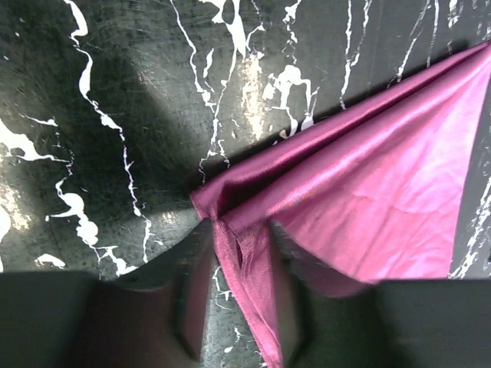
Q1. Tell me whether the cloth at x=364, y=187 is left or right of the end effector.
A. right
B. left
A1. A

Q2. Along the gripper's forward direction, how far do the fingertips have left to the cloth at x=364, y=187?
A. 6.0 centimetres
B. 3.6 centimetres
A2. A

